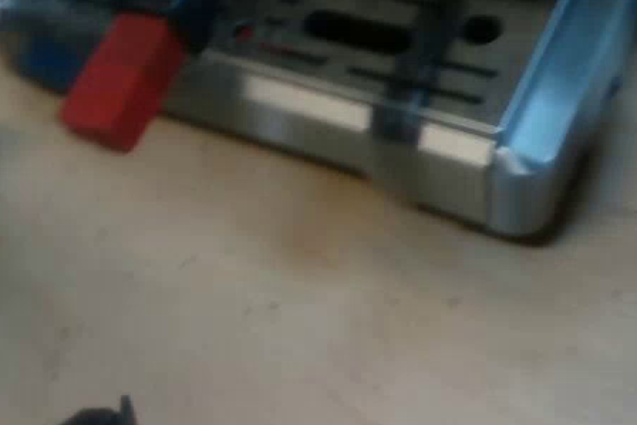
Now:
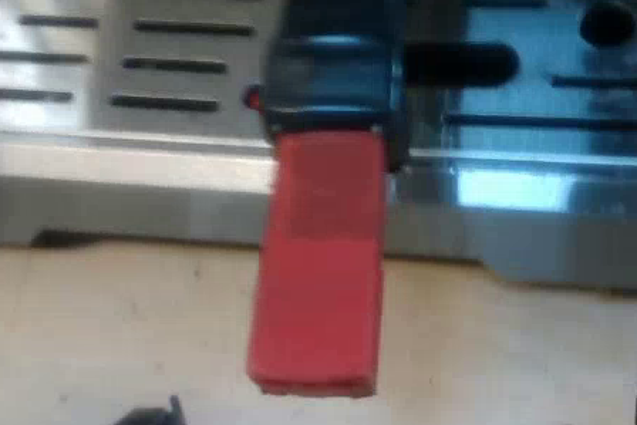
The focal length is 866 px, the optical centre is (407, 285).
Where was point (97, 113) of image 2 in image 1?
hidden
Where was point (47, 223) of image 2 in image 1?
hidden
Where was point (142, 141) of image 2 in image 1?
hidden
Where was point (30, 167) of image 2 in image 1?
hidden
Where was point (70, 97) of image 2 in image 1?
hidden
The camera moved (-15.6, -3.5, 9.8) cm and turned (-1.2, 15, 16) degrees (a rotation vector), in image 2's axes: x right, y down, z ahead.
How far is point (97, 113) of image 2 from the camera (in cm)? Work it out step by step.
In image 1: hidden, so can't triangulate
Depth ≈ 28.3 cm
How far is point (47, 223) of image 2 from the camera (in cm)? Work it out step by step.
In image 1: hidden, so can't triangulate
Depth ≈ 29.5 cm
